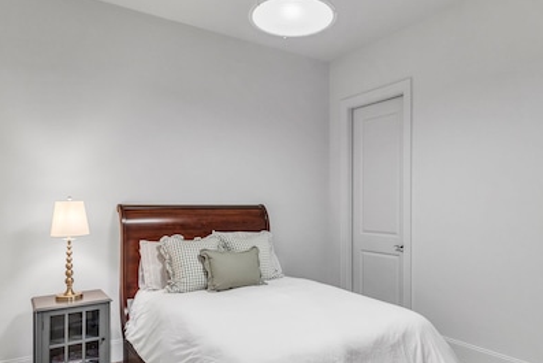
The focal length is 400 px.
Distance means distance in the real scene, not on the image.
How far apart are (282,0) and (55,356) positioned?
101 inches

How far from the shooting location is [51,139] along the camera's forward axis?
3.04 metres

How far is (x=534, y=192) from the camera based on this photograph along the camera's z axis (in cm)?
271

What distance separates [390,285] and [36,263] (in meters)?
2.99

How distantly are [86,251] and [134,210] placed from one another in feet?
1.54

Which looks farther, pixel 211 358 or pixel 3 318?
pixel 3 318

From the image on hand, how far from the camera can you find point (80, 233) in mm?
2732

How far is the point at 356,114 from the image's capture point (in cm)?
428

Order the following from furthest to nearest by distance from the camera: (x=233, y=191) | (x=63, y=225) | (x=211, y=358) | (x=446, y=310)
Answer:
(x=233, y=191)
(x=446, y=310)
(x=63, y=225)
(x=211, y=358)

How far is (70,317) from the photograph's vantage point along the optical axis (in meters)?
2.62

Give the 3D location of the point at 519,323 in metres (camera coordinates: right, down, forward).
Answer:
(1.75, 1.01, 2.72)

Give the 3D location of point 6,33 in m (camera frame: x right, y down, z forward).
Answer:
(-1.84, -1.01, 2.96)

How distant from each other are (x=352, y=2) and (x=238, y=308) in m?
2.49

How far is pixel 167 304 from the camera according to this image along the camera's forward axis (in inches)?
97.7

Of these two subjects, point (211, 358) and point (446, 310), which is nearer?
point (211, 358)

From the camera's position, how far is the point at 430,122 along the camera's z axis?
345 centimetres

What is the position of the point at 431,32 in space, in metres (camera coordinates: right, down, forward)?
(1.34, -1.23, 3.48)

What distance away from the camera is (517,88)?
2.87 metres

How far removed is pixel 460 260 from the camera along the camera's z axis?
314cm

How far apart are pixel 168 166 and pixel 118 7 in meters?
1.30

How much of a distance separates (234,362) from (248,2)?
107 inches

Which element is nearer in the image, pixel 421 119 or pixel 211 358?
pixel 211 358

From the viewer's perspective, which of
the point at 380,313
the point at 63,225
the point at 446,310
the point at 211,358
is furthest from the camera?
the point at 446,310
